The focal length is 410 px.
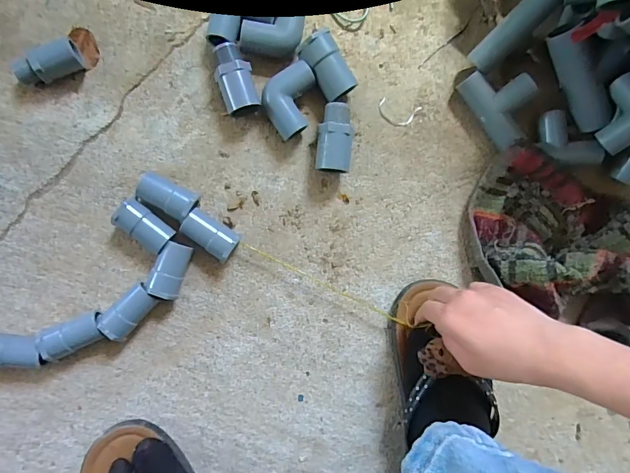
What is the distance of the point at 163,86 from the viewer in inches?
15.69

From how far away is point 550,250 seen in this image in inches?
17.02

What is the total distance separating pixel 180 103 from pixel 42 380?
297 mm

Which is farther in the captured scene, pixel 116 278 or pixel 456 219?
pixel 456 219

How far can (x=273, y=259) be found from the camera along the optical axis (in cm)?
41.3

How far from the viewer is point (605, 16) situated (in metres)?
0.331

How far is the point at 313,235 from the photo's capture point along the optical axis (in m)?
0.417

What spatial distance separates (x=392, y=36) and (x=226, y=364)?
0.378m

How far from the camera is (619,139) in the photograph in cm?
39.1

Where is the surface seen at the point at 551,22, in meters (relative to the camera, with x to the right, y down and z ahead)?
(0.245, -0.221, 0.421)

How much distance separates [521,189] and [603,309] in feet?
0.529

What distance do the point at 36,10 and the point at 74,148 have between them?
0.440 feet

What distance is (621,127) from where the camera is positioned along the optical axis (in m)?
0.390

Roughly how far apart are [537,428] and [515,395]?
0.164 feet

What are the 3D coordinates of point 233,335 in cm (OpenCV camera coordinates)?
(-8.2, 10.0, 41.2)

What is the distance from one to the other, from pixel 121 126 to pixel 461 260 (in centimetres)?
37.3

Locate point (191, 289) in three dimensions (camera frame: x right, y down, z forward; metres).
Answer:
(-0.122, 0.053, 0.403)

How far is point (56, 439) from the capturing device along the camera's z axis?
39.4cm

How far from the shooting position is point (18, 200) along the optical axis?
383 millimetres

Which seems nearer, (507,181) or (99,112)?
(99,112)
